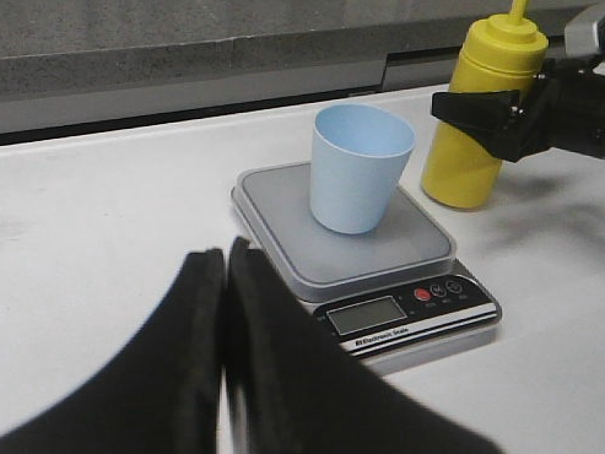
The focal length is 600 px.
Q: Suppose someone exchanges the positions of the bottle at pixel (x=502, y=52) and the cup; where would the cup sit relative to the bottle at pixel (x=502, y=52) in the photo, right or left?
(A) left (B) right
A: B
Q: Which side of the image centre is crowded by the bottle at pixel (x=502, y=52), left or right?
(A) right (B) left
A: A
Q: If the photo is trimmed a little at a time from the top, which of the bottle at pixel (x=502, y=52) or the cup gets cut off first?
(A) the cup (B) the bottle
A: B
